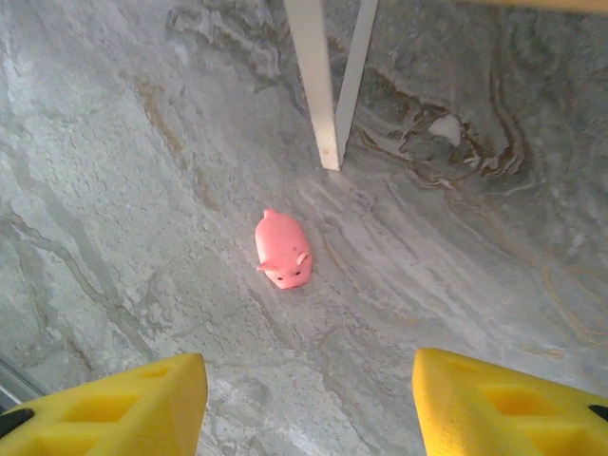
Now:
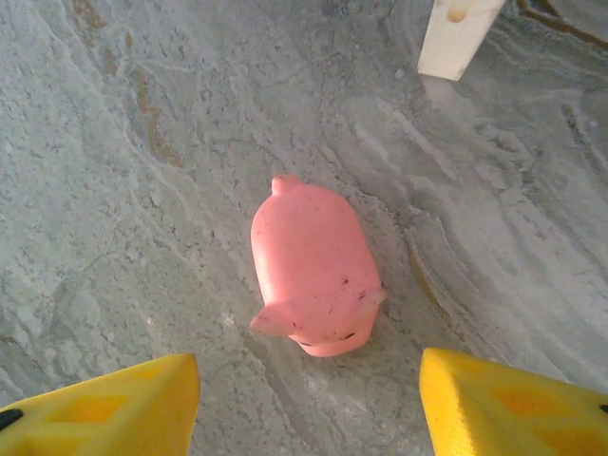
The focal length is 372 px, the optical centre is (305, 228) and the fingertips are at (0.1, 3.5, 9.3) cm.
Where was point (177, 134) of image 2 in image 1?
[217, 196]
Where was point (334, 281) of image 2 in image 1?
[290, 249]
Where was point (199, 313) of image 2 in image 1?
[227, 281]
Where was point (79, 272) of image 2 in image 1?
[163, 266]
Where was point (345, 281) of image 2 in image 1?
[295, 249]
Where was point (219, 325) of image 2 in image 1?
[237, 286]
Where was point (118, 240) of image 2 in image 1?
[185, 248]
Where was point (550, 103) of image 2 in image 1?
[378, 178]
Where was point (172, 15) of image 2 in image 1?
[215, 144]
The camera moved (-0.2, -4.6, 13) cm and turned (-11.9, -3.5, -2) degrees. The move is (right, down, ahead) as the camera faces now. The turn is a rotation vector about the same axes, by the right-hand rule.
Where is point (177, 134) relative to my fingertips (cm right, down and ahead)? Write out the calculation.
Same point in image 1: (217, 196)
Lens distortion: small
Without the rotation = (217, 196) rotated by (11.9, 3.5, 2) degrees = (240, 114)
Disparity in x = 240 - 177 = 63 px
Pixels from centre = 240 - 305 = -65 px
Depth = (focal length * move right - pixels from centre * move ahead) / disparity = (372 * (-0.2) - (-65) * 13) / 63 = (-74.4 - (-845)) / 63 = 770.6 / 63 = 12.2 cm
Right of the camera = (x - centre x) * depth / focal length = (177 - 305) * 12.2 / 372 = -4.2 cm
Down from the camera = (y - centre y) * depth / focal length = (134 - 228) * 12.2 / 372 = -3.1 cm
Offset = (right, down, depth) - fingertips = (-4.2, -3.1, 12.2) - (0.1, 3.5, 9.3) = (-4.3, -6.6, 2.9) cm
Between the fingers? no
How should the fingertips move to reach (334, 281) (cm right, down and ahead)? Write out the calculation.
Same point in image 1: (290, 249)
Lens distortion: small
Without the rotation = (290, 249) rotated by (11.9, 3.5, 2) degrees = (313, 171)
Disparity in y = 171 - 281 = -110 px
Pixels from centre = 171 - 228 = -57 px
Depth = (focal length * move down - pixels from centre * move ahead) / disparity = (372 * (-4.6) - (-57) * 13) / (-110) = (-1711.2 - (-741)) / (-110) = -970.2 / (-110) = 8.8 cm
Right of the camera = (x - centre x) * depth / focal length = (334 - 305) * 8.8 / 372 = 0.7 cm
Down from the camera = (y - centre y) * depth / focal length = (281 - 228) * 8.8 / 372 = 1.3 cm
Offset = (right, down, depth) - fingertips = (0.7, 1.3, 8.8) - (0.1, 3.5, 9.3) = (0.6, -2.2, -0.5) cm
Between the fingers? no
